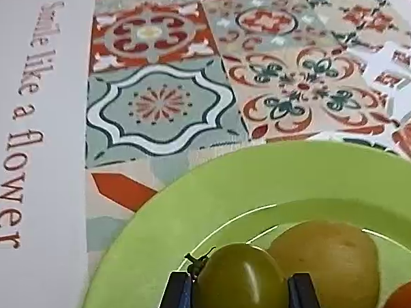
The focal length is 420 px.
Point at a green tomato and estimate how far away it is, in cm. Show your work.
Position in the image: (241, 293)
Endpoints: (193, 293), (286, 293)
Span in pixels = 286 - 193 = 93 px
Actual span: about 2.5 cm
Distance from the camera = focal length * actual span / span in pixels = 420 * 2.5 / 93 = 11.3 cm
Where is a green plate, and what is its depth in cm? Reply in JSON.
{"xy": [169, 221], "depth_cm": 19.0}
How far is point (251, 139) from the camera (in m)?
0.251
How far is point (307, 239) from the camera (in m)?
0.154
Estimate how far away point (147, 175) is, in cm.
23.2
